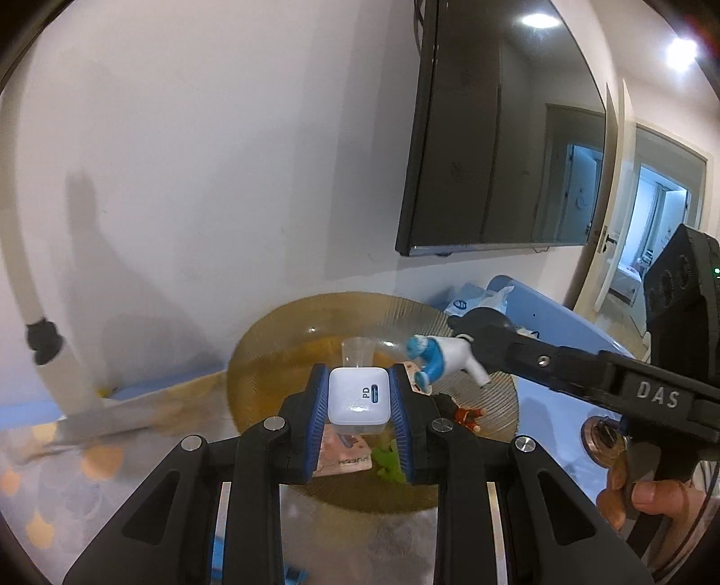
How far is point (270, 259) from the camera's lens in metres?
0.294

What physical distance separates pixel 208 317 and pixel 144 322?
7.7 cm

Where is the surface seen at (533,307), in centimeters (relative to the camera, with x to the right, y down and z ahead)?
(33.4, 1.2, 44.2)

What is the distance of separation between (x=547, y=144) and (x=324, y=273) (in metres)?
0.396

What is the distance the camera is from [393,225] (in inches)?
14.45

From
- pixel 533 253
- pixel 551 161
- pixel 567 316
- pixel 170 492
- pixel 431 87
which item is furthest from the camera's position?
pixel 533 253

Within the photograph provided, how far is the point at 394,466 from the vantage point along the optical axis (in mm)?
202

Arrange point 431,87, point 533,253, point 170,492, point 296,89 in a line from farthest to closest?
point 533,253 → point 296,89 → point 431,87 → point 170,492

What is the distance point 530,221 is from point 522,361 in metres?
0.365

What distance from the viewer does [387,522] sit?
17.4cm

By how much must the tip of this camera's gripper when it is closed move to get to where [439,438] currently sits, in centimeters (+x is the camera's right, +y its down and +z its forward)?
(2.5, 0.5, -6.0)

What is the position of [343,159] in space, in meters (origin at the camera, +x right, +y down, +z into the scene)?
(-0.014, -0.159, 0.281)

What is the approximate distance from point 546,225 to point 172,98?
57.6 centimetres

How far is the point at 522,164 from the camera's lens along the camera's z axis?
283 millimetres

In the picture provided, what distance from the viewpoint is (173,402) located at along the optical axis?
0.706ft

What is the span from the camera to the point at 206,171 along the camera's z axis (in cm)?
21.1

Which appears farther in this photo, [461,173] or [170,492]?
[461,173]

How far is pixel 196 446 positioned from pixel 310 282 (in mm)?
284

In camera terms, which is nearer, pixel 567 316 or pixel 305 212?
pixel 305 212

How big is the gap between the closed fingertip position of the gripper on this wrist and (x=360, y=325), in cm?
22.1

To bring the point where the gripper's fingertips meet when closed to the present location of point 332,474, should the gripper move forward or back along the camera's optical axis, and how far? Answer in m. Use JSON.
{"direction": "forward", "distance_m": 0.057}

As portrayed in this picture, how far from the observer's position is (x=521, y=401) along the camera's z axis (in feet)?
1.021

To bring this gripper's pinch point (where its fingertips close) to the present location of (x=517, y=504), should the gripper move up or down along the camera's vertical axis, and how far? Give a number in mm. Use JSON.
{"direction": "down", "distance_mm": 17}

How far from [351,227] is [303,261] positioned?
0.073 m

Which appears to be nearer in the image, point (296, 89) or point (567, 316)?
point (296, 89)

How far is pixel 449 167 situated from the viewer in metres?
0.223

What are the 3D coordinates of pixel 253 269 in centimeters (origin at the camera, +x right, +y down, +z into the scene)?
(-11.2, -3.5, 28.8)
